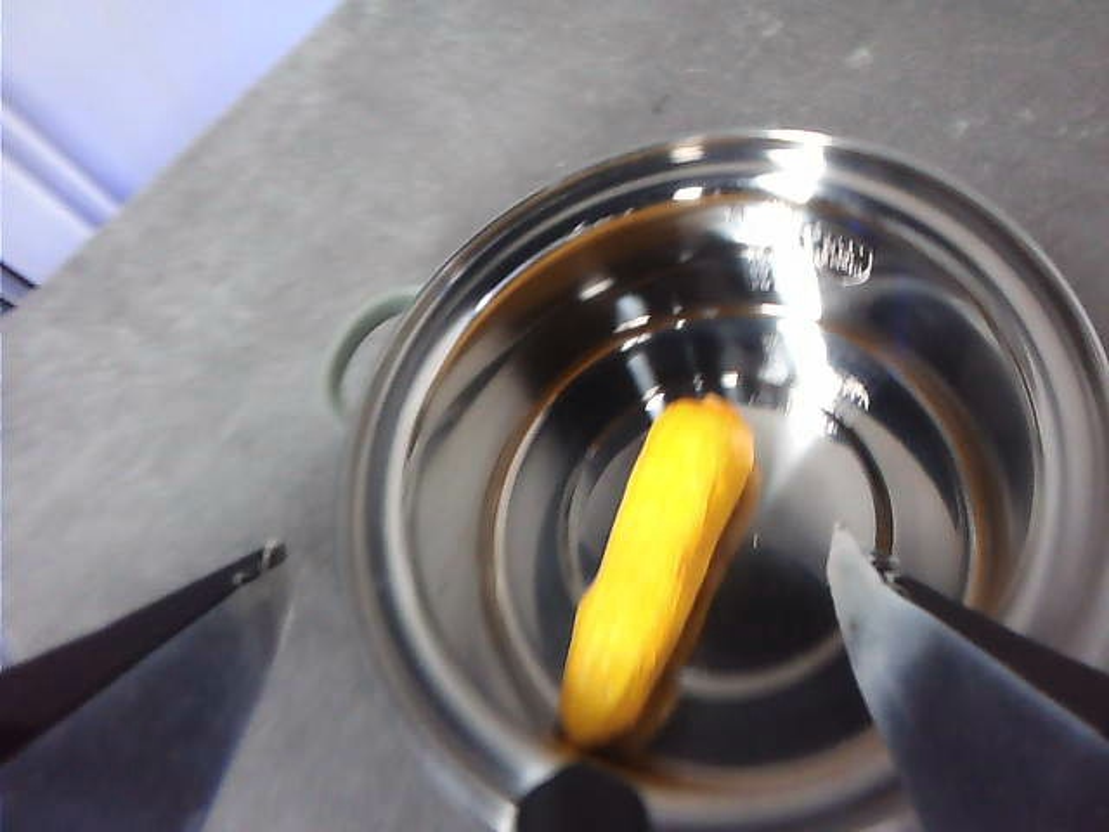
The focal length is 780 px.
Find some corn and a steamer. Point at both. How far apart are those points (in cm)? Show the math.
Corn: pixel (667, 555), depth ≈ 27.9 cm
Steamer: pixel (435, 418), depth ≈ 29.8 cm
Offset across the image ≈ 9.9 cm
Depth offset = 29.8 − 27.9 = 1.9 cm
Straight-line distance = √(offset across the image² + depth offset²) = √(9.9² + 1.9²) = 10.1 cm
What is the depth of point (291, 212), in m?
0.554
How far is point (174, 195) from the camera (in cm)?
60.0
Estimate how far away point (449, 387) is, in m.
0.302
